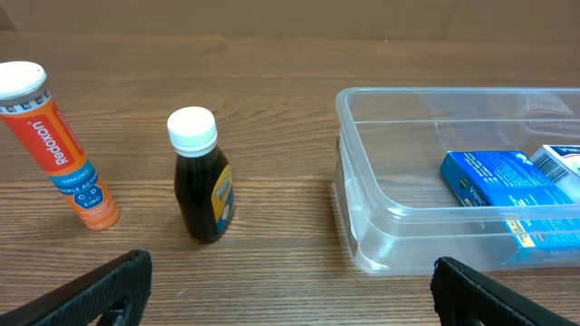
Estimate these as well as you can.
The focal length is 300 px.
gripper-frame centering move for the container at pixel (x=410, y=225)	Right 7.3 cm, down 3.9 cm
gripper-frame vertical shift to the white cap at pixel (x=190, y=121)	Up 1.5 cm
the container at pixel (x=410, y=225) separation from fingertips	11.0 cm
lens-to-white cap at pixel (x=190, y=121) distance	18.5 cm
